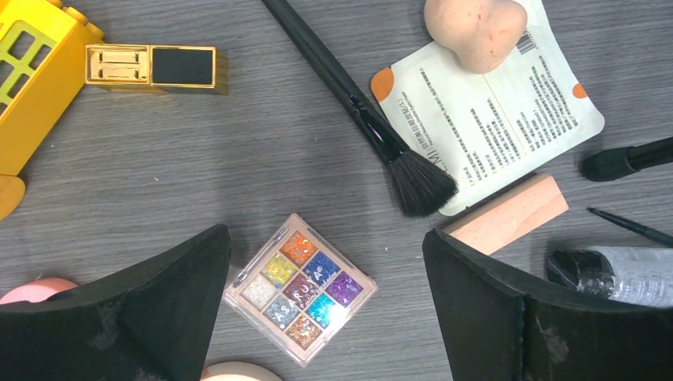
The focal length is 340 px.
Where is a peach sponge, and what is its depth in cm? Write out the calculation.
Location: (476, 27)
Endpoints: (431, 36), (521, 36)
Size in the image = 521 - 431 = 90 px
Actual size ≈ 4.7 cm
Distance from the camera = focal length * actual size / size in the image = 340 * 4.7 / 90 = 17.8 cm
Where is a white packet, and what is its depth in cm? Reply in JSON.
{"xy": [501, 95], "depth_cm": 20.8}
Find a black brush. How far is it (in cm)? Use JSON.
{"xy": [357, 111], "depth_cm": 20.2}
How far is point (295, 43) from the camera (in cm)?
20.6
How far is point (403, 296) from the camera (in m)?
0.223
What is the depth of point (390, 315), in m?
0.224
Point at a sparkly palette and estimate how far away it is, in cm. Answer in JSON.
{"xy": [300, 288], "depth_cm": 21.2}
